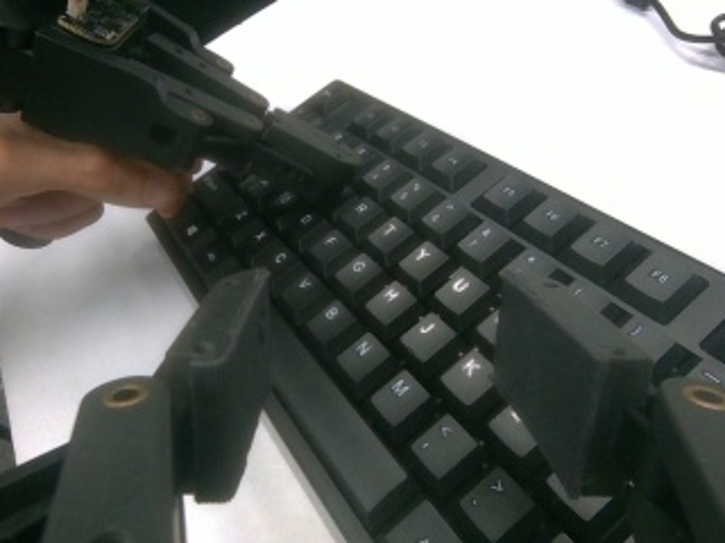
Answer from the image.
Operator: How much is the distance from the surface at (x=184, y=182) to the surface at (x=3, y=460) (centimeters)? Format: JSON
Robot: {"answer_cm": 111.2}
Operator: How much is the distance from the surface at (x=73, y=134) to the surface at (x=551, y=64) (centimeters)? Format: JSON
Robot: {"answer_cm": 22.7}
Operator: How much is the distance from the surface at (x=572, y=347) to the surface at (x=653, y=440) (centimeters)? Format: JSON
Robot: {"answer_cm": 1.6}
